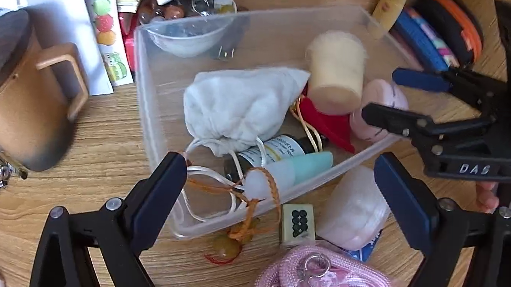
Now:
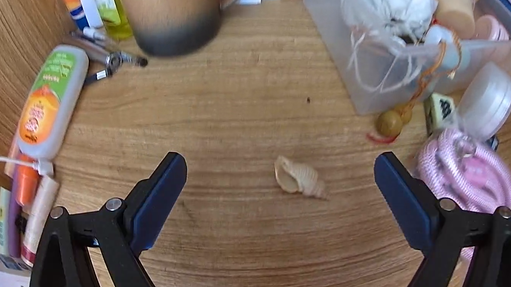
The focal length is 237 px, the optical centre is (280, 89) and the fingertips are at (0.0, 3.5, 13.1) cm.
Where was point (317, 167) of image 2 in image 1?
[161, 284]
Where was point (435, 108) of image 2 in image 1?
[284, 223]
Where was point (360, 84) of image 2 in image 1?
[185, 215]
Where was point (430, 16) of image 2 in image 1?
[281, 114]
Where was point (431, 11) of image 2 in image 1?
[280, 112]
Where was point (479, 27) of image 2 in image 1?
[367, 95]
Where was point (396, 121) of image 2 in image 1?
[227, 249]
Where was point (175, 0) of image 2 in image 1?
[19, 139]
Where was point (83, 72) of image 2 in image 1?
out of view
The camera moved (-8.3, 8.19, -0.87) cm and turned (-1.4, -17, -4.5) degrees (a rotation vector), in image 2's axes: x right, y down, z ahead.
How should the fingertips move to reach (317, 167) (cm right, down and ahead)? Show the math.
Match in image 1: (161, 284)
Lens distortion: too large to triangulate
Depth ≈ 14.3 cm
Right of the camera ≈ 2.3 cm
Down from the camera ≈ 4.9 cm
Offset = (right, down, depth) - fingertips = (2.3, 4.9, 14.3) - (0.0, 3.5, 13.1) = (2.3, 1.4, 1.2) cm
Would the fingertips close on that exact spot? maybe
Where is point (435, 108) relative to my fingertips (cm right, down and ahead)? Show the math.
Match in image 1: (284, 223)
Lens distortion: too large to triangulate
Depth ≈ 15.8 cm
Right of the camera ≈ 12.2 cm
Down from the camera ≈ 1.6 cm
Offset = (right, down, depth) - fingertips = (12.2, 1.6, 15.8) - (0.0, 3.5, 13.1) = (12.2, -1.9, 2.7) cm
Would the fingertips close on that exact spot? no
